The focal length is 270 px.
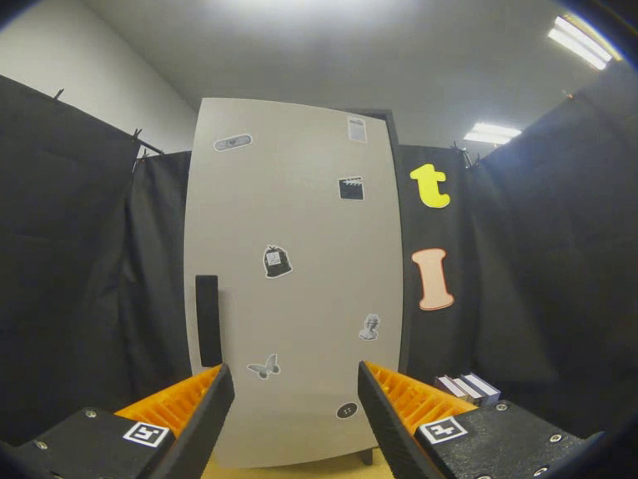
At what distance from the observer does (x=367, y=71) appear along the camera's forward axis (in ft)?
6.293

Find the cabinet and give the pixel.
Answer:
(292, 274)

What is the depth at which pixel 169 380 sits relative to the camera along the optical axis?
0.860 metres

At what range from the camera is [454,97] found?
85.19 inches

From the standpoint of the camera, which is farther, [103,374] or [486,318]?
[486,318]

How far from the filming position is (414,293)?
1.107m

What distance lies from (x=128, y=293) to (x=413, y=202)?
136.9 cm

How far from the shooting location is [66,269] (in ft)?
2.257

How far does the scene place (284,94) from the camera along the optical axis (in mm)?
2256

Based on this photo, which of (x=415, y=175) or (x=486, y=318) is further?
(x=415, y=175)

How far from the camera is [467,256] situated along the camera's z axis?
1140 mm

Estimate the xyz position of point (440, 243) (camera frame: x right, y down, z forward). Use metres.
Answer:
(0.558, 0.015, 1.166)

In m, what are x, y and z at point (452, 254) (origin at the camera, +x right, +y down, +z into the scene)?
(0.613, 0.070, 1.149)

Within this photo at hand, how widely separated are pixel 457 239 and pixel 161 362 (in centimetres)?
144.3

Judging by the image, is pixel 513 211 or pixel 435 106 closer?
pixel 513 211

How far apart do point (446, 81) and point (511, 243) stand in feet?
6.572

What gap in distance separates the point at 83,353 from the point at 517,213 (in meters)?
1.845

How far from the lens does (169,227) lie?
3.629ft

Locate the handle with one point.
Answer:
(208, 320)
